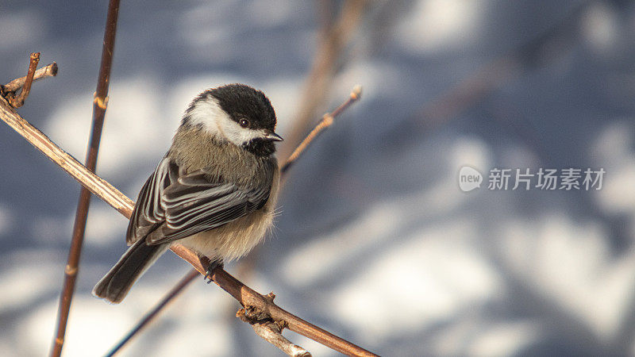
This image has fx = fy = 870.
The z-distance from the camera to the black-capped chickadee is 35 centimetres.
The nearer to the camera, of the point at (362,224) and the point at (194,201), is the point at (194,201).
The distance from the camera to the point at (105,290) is 33 centimetres.
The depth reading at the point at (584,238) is 52 centimetres.
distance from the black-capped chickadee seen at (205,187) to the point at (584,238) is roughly 26 centimetres
